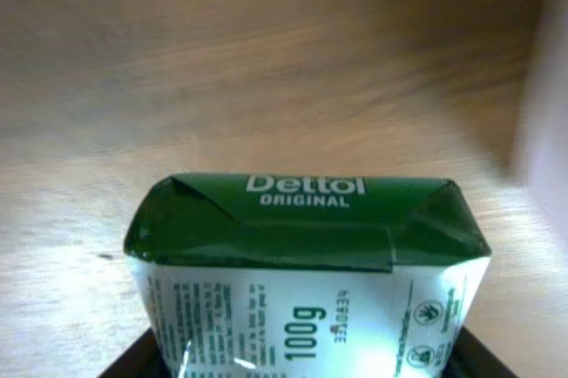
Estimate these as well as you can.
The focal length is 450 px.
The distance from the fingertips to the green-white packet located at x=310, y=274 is 39 mm.
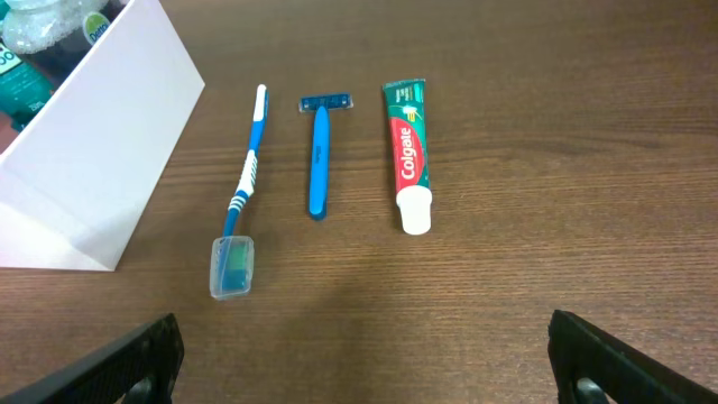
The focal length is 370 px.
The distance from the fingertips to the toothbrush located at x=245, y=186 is 178 mm.
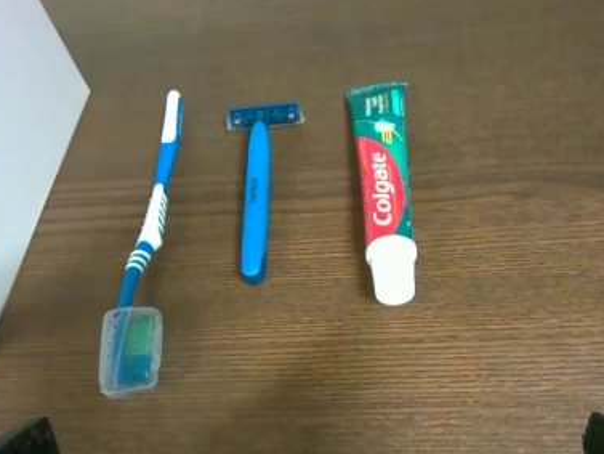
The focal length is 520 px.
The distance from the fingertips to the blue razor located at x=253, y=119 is 236 mm.
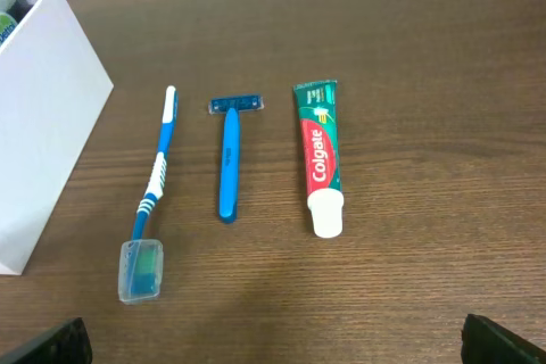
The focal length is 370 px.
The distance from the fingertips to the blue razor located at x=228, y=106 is 236 mm.
